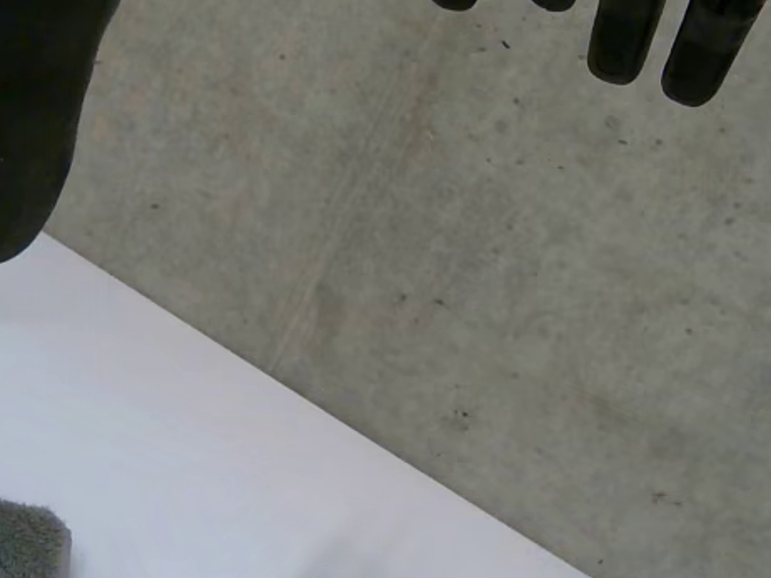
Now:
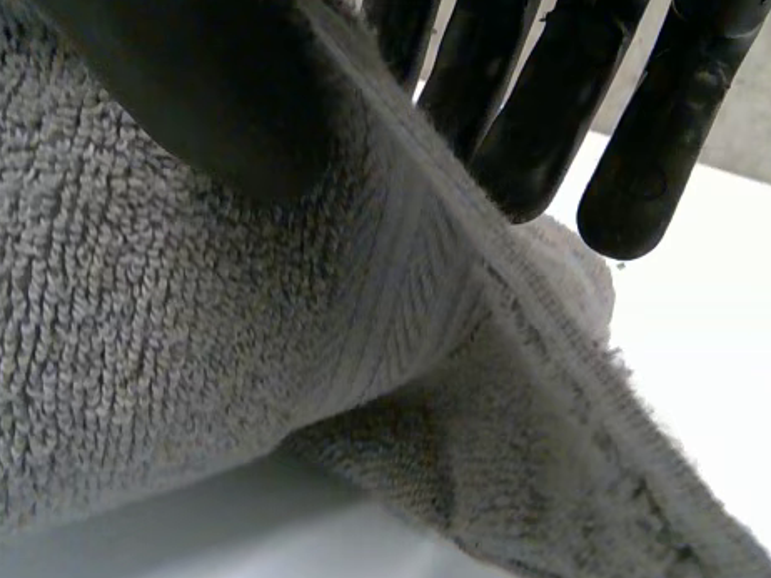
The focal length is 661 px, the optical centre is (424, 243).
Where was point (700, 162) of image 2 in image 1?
[491, 514]
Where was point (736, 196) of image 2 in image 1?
out of view
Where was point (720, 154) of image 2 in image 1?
[510, 510]
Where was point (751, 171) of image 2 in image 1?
[536, 533]
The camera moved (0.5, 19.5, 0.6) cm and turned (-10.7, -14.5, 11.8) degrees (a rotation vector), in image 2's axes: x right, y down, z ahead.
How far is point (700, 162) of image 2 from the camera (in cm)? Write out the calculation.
Same point in image 1: (491, 514)
Lens distortion: small
Without the rotation = (491, 514) rotated by (10.7, 14.5, -11.8) degrees = (702, 355)
Disparity in y = 355 - 162 = 193 px
Pixels from centre = 355 - 243 = 112 px
Depth = (focal length * move down - pixels from centre * move ahead) / disparity = (661 * 19.5 - 112 * 0.6) / 193 = (12889.5 - 67.2) / 193 = 12822.3 / 193 = 66.4 cm
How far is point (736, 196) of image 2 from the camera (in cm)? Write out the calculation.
Same point in image 1: out of view, so can't triangulate
Depth by eye ≈ 57.4 cm
